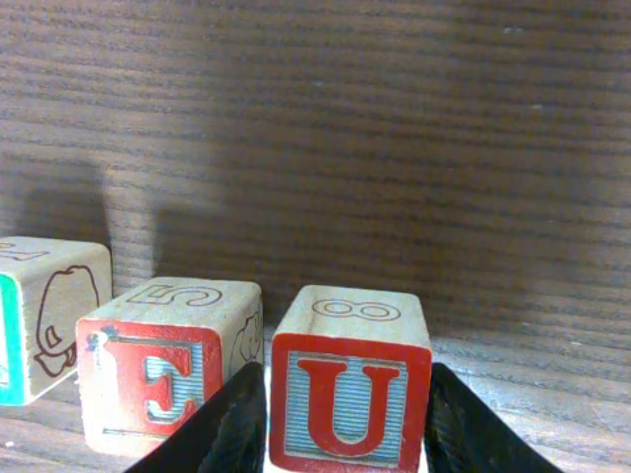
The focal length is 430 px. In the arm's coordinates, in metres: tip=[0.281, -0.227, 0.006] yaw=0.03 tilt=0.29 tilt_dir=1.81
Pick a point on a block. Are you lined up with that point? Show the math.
Block: at (352, 359)
Where the gripper would land: (335, 387)
Error right in the image ≈ 0.004 m
Error up in the image ≈ 0.014 m
Image right, in the arm's axes = (cos(yaw), sin(yaw)) = (cos(0.03), sin(0.03)) = (1.000, 0.030)
Image up, in the arm's axes = (-sin(yaw), cos(yaw)) = (-0.030, 1.000)
Move = error right × image right + error up × image up = 0.004 × (1.000, 0.030) + 0.014 × (-0.030, 1.000) = (0.004, 0.014) m
Target = tip + move = (0.281, -0.227) + (0.004, 0.014) = (0.285, -0.213) m
Distance to move = √(0.004² + 0.014²) = 0.015 m
Lined up (within 0.02 m)? 0.015 < 0.02, so yes
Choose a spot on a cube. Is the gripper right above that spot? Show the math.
Cube: at (168, 340)
Where the gripper would land: (335, 387)
Error right in the image ≈ -0.032 m
Error up in the image ≈ 0.015 m
Image right, in the arm's axes = (cos(yaw), sin(yaw)) = (cos(0.03), sin(0.03)) = (1.000, 0.030)
Image up, in the arm's axes = (-sin(yaw), cos(yaw)) = (-0.030, 1.000)
Move = error right × image right + error up × image up = -0.032 × (1.000, 0.030) + 0.015 × (-0.030, 1.000) = (-0.032, 0.014) m
Target = tip + move = (0.281, -0.227) + (-0.032, 0.014) = (0.249, -0.213) m
Distance to move = √((-0.032)² + 0.014²) = 0.035 m
Lined up (within 0.02 m)? 0.035 ≥ 0.02, so no
